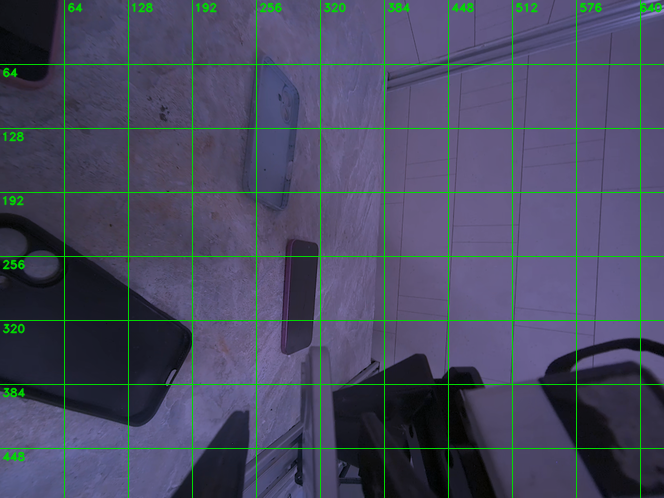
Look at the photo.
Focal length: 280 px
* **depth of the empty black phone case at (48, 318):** 14.6cm
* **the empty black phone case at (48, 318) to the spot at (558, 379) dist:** 25.2cm
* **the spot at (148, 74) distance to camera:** 20.2cm
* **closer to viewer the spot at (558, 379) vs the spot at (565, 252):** The spot at (558, 379)
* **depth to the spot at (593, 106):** 64.4cm
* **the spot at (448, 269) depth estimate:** 72.7cm
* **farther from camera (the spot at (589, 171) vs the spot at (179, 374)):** The spot at (589, 171)
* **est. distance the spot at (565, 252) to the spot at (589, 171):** 15.9cm
